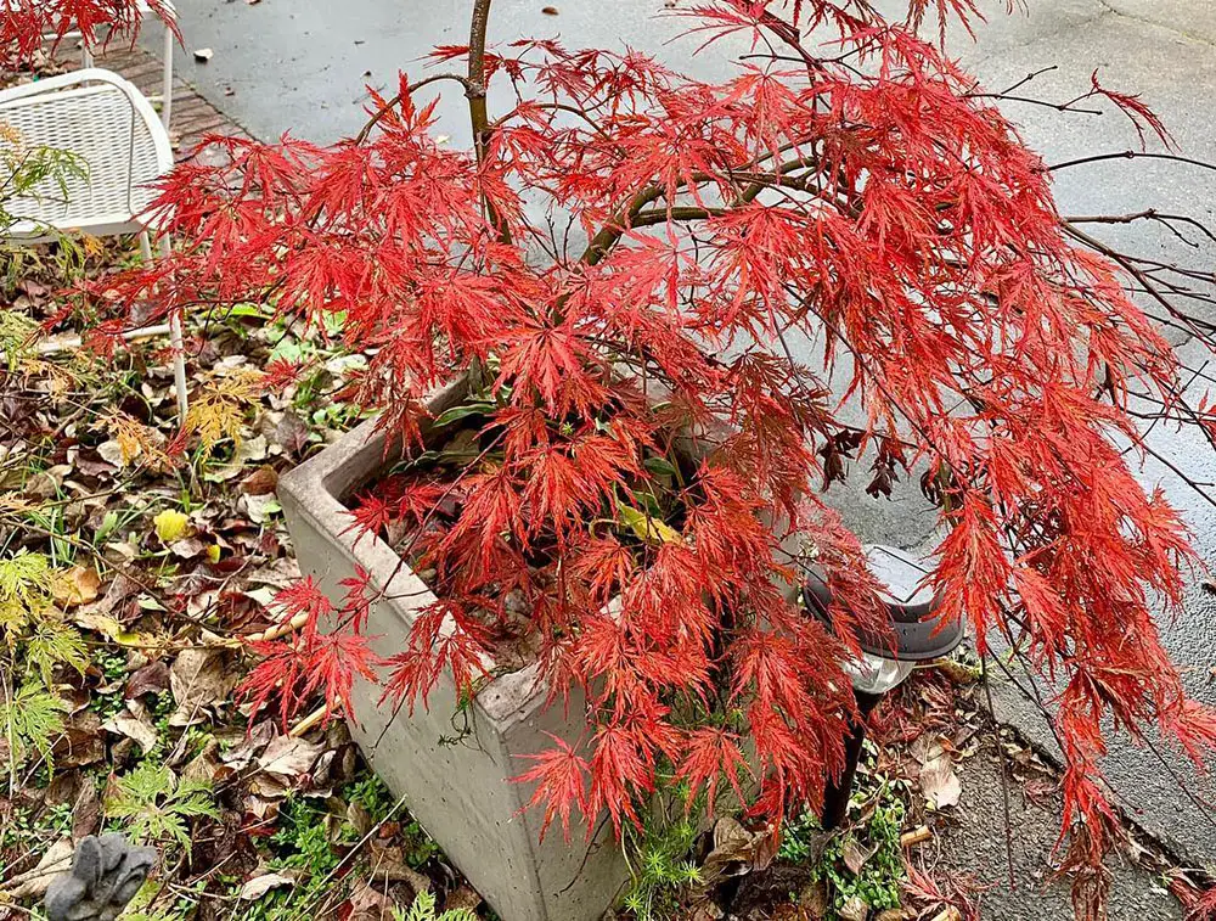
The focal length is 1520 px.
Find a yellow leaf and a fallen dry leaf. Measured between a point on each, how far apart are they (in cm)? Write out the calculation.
Yellow leaf: pixel (112, 630), depth ≈ 149.8 cm
Fallen dry leaf: pixel (198, 684), depth ≈ 147.2 cm
Offset in the image plane ≈ 10.4 cm
Depth offset = 149.8 - 147.2 = 2.6 cm
Distance = sqrt(offset in the image plane^2 + depth offset^2) = sqrt(10.4^2 + 2.6^2) = 10.7 cm
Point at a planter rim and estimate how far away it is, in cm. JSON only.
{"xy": [386, 561], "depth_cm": 115.2}
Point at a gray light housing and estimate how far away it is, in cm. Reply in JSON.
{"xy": [901, 608], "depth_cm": 118.7}
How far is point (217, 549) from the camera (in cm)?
157.8
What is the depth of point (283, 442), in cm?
170.9
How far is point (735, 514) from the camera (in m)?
1.08
